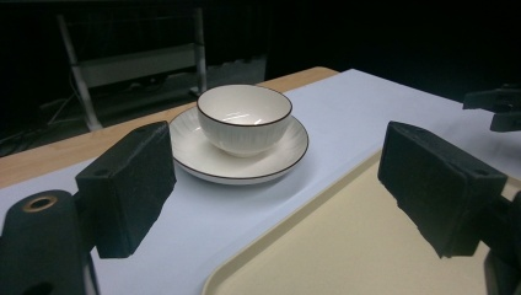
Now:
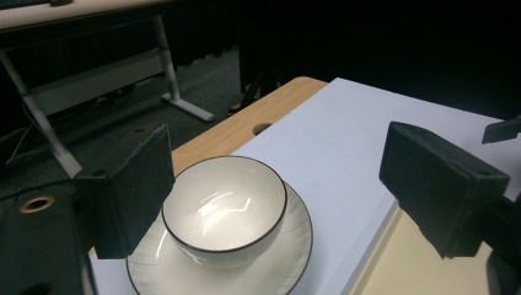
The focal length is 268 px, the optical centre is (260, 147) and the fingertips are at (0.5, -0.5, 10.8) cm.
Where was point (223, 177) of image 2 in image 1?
[244, 101]
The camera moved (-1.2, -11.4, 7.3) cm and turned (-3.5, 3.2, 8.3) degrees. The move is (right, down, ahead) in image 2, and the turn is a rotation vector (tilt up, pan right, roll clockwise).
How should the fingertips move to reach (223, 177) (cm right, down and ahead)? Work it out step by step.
In image 1: (244, 101)
Lens distortion: small
Without the rotation = (244, 101) rotated by (3.5, -3.2, -8.3) degrees = (221, 88)
Shift in y = 88 - 177 = -89 px
Pixels from centre = 88 - 147 = -59 px
Depth = (focal length * move down - pixels from centre * move ahead) / shift = (268 * (-11.4) - (-59) * 7.3) / (-89) = (-3055.2 - (-430.7)) / (-89) = -2624.5 / (-89) = 29.5 cm
Right of the camera = (x - centre x) * depth / focal length = (223 - 260) * 29.5 / 268 = -4.1 cm
Down from the camera = (y - centre y) * depth / focal length = (177 - 147) * 29.5 / 268 = 3.3 cm
From the fingertips = (right, down, depth) - fingertips = (-4.1, 3.3, 29.5) - (0.5, -0.5, 10.8) = (-4.6, 3.8, 18.7) cm
Between the fingers? no
